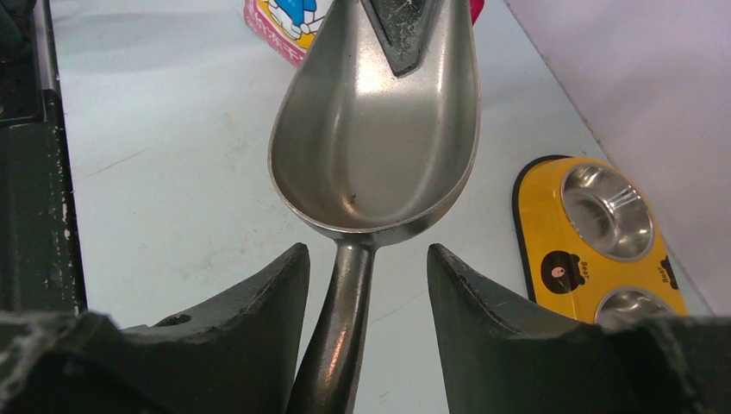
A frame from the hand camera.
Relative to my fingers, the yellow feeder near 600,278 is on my right.
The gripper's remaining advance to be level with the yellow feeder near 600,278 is 12.7cm.
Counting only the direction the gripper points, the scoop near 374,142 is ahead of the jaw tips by 5.2cm.
